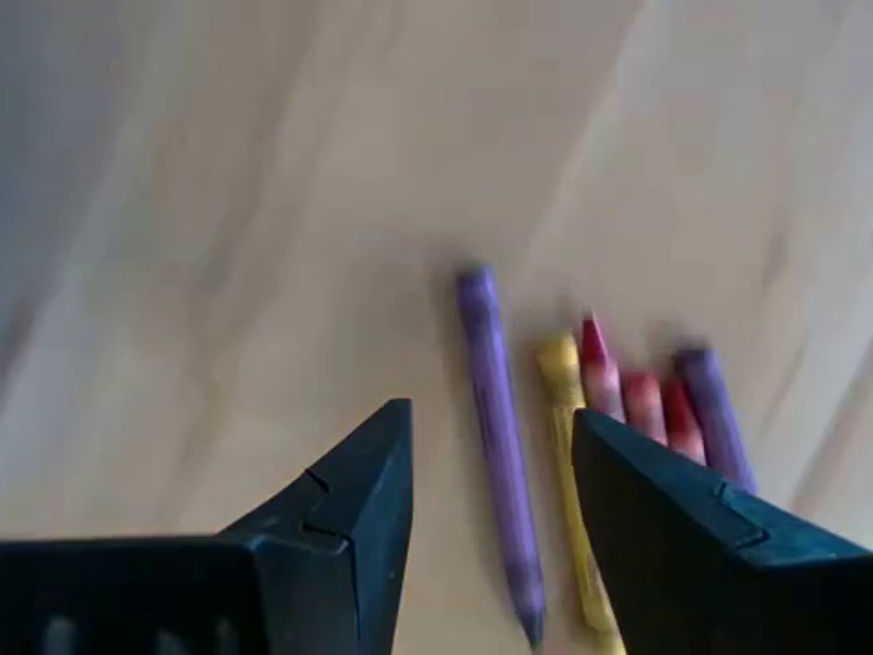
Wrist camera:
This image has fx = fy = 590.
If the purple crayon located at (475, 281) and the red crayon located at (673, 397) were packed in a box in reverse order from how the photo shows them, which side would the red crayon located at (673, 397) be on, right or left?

Left

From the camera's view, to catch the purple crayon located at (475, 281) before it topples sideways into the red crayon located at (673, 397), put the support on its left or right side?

Right

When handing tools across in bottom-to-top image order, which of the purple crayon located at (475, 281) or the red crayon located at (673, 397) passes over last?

The purple crayon

